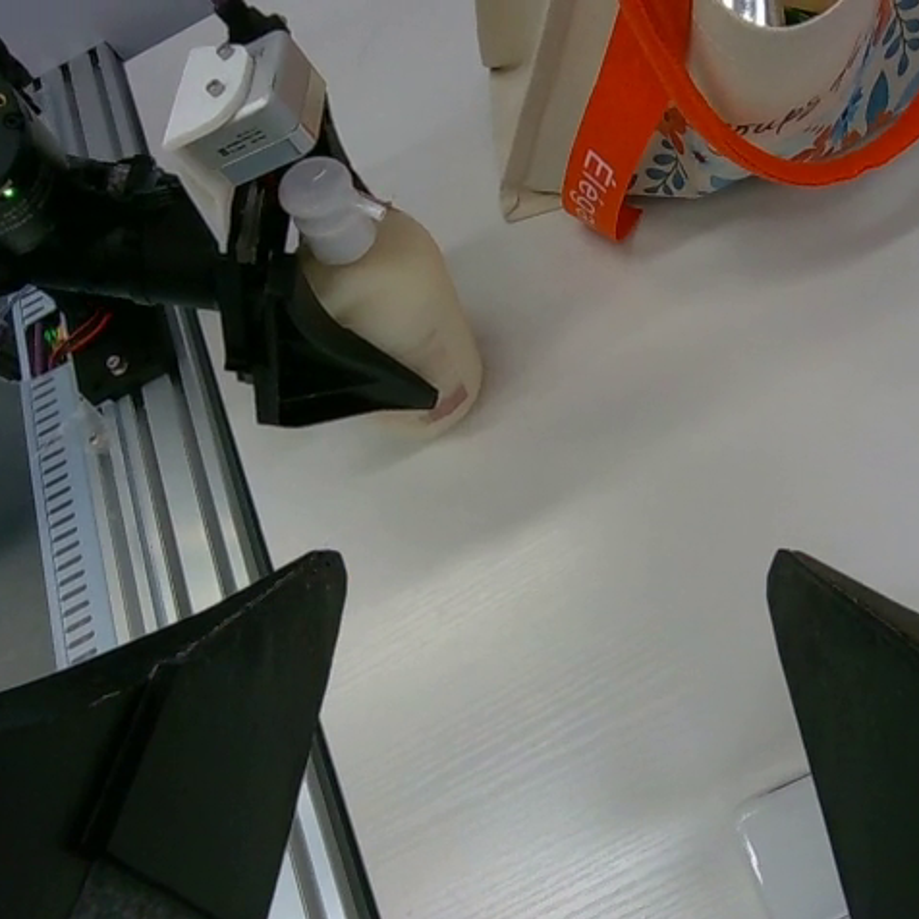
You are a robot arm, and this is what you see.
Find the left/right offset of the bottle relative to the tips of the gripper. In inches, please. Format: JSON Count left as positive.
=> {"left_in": 3.2}
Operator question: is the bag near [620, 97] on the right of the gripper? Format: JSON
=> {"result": true}
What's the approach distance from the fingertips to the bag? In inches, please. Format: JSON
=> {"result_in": 11.0}
